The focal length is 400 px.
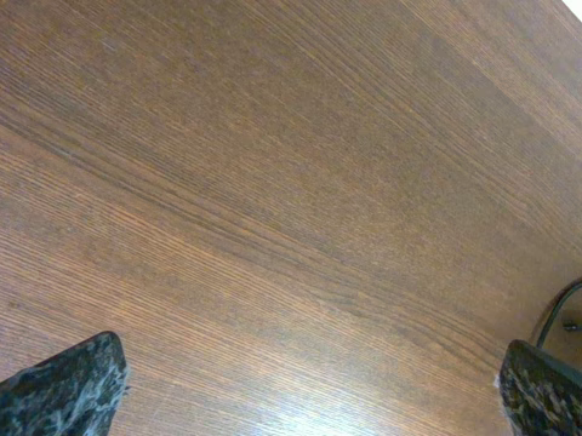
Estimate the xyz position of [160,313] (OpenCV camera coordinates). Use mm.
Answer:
(-93, 69, 291)

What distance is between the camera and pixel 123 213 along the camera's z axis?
0.28 m

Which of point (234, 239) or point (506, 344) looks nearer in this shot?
point (234, 239)

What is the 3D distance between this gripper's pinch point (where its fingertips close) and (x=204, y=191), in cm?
22.4

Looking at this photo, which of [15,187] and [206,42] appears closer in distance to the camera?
[15,187]

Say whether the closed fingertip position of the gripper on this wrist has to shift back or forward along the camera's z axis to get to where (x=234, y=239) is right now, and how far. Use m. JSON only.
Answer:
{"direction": "forward", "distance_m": 0.213}

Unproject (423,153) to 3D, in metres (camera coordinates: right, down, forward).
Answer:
(0.126, -0.062, 0.365)

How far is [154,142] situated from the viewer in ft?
0.95

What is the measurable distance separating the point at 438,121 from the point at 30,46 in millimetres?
328

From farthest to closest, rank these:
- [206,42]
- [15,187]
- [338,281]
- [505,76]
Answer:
[505,76] > [338,281] > [206,42] > [15,187]

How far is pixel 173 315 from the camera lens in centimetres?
29.4

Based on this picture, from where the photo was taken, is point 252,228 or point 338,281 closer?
point 252,228

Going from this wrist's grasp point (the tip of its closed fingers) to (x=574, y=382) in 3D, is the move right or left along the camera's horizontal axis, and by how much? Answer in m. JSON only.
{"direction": "right", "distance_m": 0.046}

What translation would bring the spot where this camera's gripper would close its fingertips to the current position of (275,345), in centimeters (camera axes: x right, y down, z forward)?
(-1.8, 6.9, 22.3)

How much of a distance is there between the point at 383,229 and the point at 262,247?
113 millimetres

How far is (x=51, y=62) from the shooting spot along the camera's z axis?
27.0 cm

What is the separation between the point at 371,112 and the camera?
0.35m

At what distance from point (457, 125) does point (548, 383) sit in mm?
348

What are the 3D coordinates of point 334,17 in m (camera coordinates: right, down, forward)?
(0.037, -0.173, 0.336)

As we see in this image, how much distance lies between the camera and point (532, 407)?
0.08m

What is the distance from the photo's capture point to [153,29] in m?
0.29

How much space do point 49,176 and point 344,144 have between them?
0.22 m

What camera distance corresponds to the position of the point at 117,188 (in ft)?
0.93

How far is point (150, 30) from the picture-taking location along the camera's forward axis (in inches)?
11.39

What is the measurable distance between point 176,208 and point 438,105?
10.20 inches

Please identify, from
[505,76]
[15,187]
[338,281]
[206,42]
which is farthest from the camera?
[505,76]

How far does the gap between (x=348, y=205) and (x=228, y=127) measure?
0.12 m
